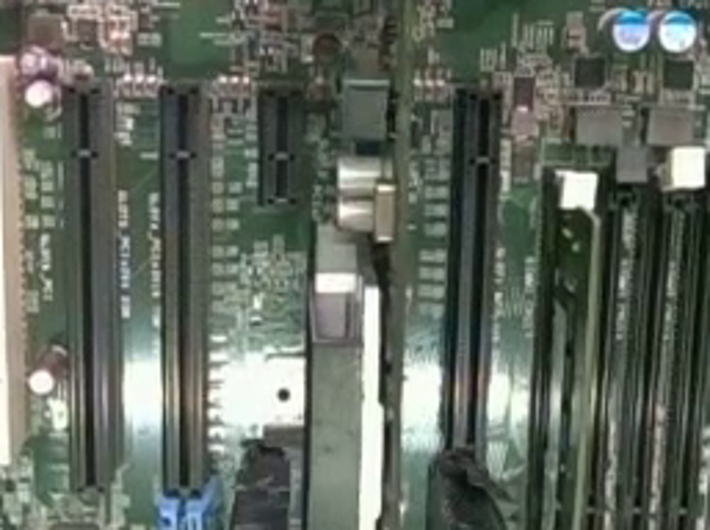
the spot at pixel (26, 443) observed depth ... 24.4 centimetres.
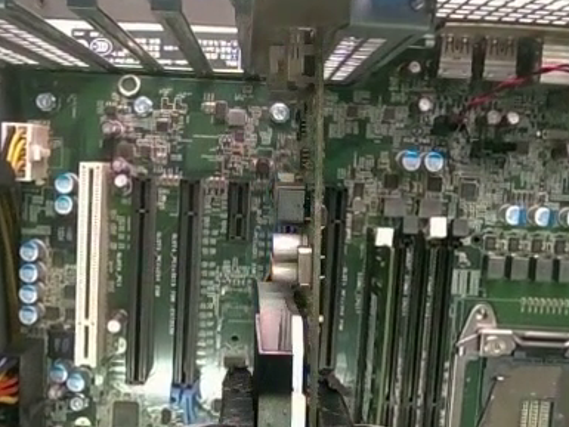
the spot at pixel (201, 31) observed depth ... 16.7 centimetres.
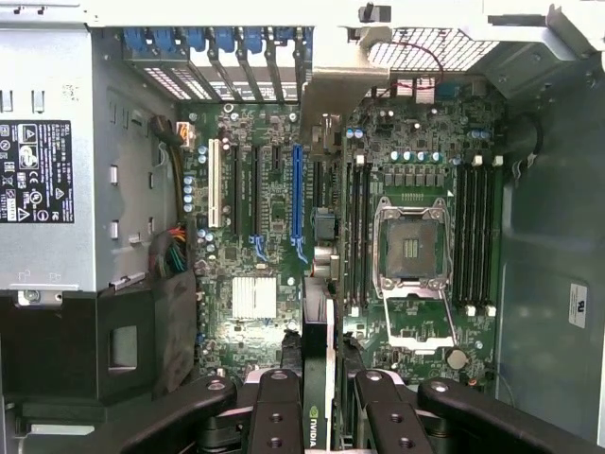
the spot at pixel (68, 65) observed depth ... 22.7 centimetres.
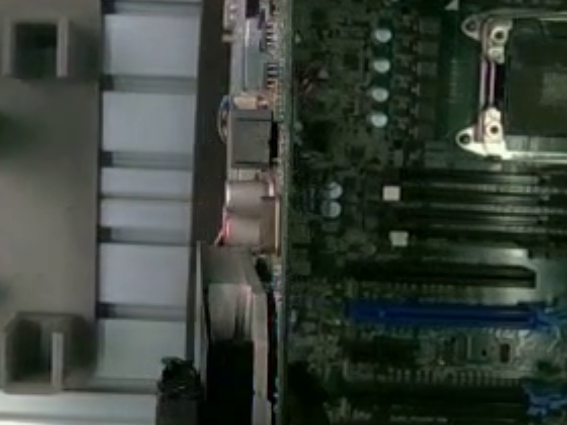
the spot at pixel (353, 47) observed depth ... 39.5 centimetres.
